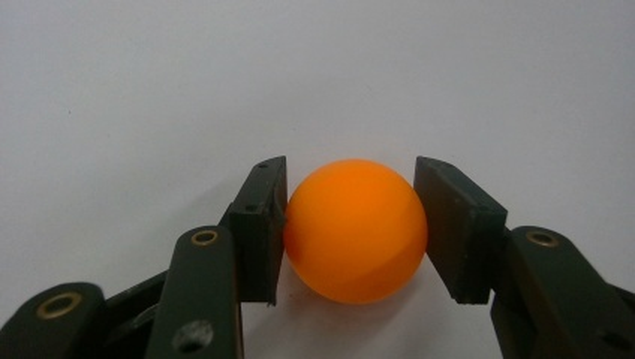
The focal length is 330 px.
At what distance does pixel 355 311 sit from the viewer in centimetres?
10.5

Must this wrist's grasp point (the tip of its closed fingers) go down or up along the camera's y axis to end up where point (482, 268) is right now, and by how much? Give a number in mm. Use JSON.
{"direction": "down", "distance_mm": 19}

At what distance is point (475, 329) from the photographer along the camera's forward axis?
104 millimetres

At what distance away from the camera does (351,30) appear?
0.602 feet

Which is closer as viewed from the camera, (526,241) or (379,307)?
(526,241)

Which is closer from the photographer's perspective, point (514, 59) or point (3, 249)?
point (3, 249)

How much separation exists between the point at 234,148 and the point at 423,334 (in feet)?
0.321

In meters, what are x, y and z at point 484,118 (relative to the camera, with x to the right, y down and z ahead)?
(0.080, -0.029, 0.154)

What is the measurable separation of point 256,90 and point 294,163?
0.045 meters

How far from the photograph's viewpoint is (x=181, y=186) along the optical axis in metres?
0.125

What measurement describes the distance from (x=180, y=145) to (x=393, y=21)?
0.140m

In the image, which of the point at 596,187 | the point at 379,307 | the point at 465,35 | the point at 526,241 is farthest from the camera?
the point at 465,35

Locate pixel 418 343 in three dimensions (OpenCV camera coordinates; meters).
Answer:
(0.031, 0.051, 0.101)

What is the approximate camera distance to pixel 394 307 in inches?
4.19

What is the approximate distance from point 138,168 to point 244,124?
0.151 ft

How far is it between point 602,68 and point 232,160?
0.682 feet

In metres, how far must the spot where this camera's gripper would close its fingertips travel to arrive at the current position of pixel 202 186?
0.056

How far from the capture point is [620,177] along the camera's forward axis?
0.465ft

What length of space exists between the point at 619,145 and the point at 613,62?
6.7 centimetres

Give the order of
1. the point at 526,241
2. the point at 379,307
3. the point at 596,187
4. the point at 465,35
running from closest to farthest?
the point at 526,241, the point at 379,307, the point at 596,187, the point at 465,35

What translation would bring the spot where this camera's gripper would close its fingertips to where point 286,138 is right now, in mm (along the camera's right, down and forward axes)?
(-23, -20, 29)

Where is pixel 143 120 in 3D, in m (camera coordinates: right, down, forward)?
(-0.076, -0.026, 0.140)

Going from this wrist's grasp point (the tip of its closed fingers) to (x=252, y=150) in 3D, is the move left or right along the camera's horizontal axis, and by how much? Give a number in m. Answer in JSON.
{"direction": "left", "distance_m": 0.037}

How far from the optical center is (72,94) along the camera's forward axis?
146mm

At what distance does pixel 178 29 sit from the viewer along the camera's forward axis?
0.174m

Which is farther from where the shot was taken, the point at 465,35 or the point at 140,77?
the point at 465,35

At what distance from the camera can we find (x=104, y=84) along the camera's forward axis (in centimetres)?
15.0
